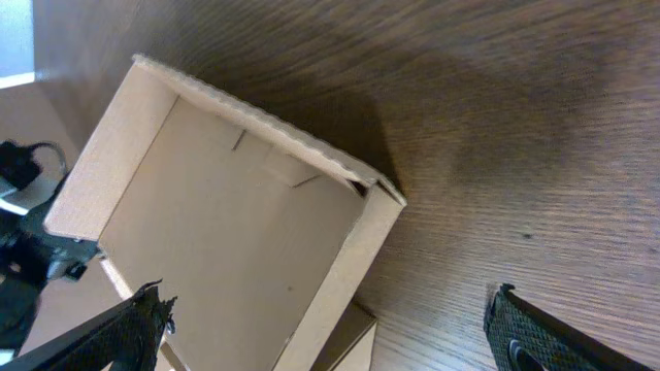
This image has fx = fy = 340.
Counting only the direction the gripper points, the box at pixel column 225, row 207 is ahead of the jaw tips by 10.4 cm.
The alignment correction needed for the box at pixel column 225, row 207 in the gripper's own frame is 6.1 cm to the left and 2.5 cm down.
